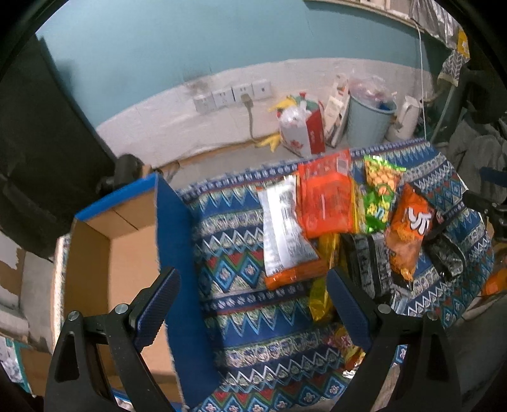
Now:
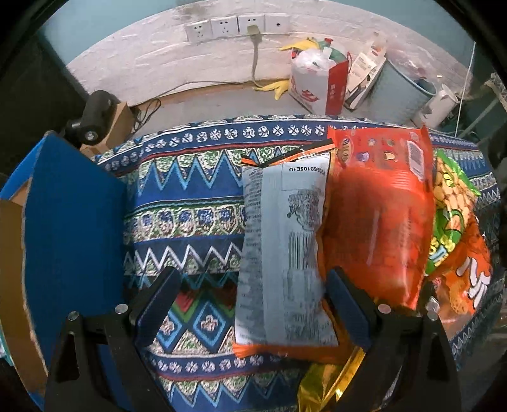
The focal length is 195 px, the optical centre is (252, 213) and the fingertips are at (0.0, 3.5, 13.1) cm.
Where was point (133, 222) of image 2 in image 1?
[200, 226]
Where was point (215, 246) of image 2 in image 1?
[249, 230]
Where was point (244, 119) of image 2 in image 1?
[253, 169]
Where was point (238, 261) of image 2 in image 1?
[262, 236]
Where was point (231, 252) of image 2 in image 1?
[257, 232]
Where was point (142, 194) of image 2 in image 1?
[205, 212]
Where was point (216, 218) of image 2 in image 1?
[248, 218]
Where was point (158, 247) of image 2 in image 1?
[218, 235]
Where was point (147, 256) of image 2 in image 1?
[211, 241]
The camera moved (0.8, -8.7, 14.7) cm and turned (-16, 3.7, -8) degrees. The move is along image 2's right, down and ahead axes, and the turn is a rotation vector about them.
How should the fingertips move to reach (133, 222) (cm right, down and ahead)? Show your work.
Match in image 1: (200, 226)
Lens distortion: significant, but it mostly cancels in the depth
Corrected for the turn = (200, 226) rotated by (16, -3.7, 8) degrees = (187, 162)
Disparity in y = 162 - 222 = -60 px
Pixels from centre = 162 - 213 = -51 px
Depth = (focal length · move down - pixels from centre · move ahead) / disparity = (195 · (-8.7) - (-51) · 14.7) / (-60) = (-1696.5 - (-749.7)) / (-60) = -946.8 / (-60) = 15.8 cm
Right of the camera ≈ -11.1 cm
Down from the camera ≈ 0.9 cm
From the fingertips = (right, down, depth) - fingertips = (-11.1, 0.9, 15.8) - (0.0, 3.5, 13.1) = (-11.1, -2.6, 2.7) cm
Between the fingers? no
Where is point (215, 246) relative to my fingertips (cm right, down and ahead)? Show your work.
Match in image 1: (249, 230)
Lens distortion: small
Corrected for the turn = (249, 230) rotated by (16, -3.7, 8) degrees = (238, 174)
Disparity in y = 174 - 246 = -72 px
Pixels from centre = 174 - 213 = -39 px
Depth = (focal length · move down - pixels from centre · move ahead) / disparity = (195 · (-8.7) - (-39) · 14.7) / (-72) = (-1696.5 - (-573.3)) / (-72) = -1123.2 / (-72) = 15.6 cm
Right of the camera = (x - centre x) · depth / focal length = (215 - 252) · 15.6 / 195 = -3.0 cm
Down from the camera = (y - centre y) · depth / focal length = (246 - 213) · 15.6 / 195 = 2.6 cm
From the fingertips = (right, down, depth) - fingertips = (-3.0, 2.6, 15.6) - (0.0, 3.5, 13.1) = (-3.0, -0.9, 2.5) cm
Between the fingers? no
